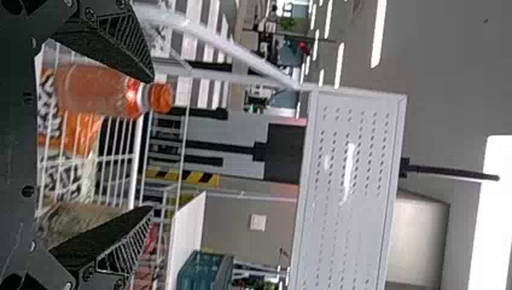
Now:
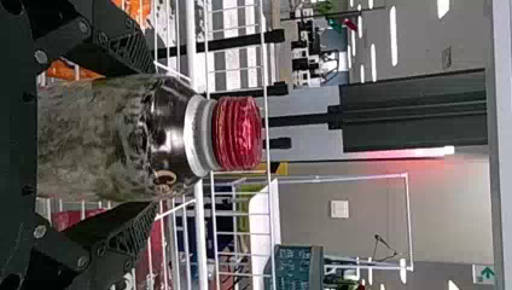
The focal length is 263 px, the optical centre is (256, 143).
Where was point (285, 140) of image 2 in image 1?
[218, 160]
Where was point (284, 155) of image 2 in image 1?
[216, 171]
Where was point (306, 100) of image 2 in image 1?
[245, 123]
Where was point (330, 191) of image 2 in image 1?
[252, 206]
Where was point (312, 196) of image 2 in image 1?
[236, 208]
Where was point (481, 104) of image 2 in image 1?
hidden
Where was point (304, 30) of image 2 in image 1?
[265, 42]
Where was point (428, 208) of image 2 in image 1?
hidden
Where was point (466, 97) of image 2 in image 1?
hidden
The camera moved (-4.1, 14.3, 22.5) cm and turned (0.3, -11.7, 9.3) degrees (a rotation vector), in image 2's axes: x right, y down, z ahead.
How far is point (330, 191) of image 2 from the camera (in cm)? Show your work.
Match in image 1: (252, 206)
Lens distortion: small
Corrected for the turn = (252, 206) rotated by (-0.3, 11.7, -9.3) degrees = (317, 204)
Shift in x = 317 − 330 = -13 px
Pixels from centre = 317 − 256 = 61 px
Depth = (focal length × move right − pixels from centre × move ahead) ÷ shift = (263 × (-4.1) − 61 × 22.5) ÷ (-13) = (-1078.3 − 1372.5) ÷ (-13) = -2450.8 ÷ (-13) = 188.5 cm
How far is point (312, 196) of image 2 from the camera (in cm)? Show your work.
Match in image 1: (236, 208)
Lens distortion: small
Corrected for the turn = (236, 208) rotated by (-0.3, 11.7, -9.3) degrees = (301, 208)
Shift in y = 208 − 196 = 12 px
Pixels from centre = 208 − 143 = 65 px
Depth = (focal length × move down − pixels from centre × move ahead) ÷ shift = (263 × 14.3 − 65 × 22.5) ÷ 12 = (3760.9 − 1462.5) ÷ 12 = 2298.4 ÷ 12 = 191.5 cm
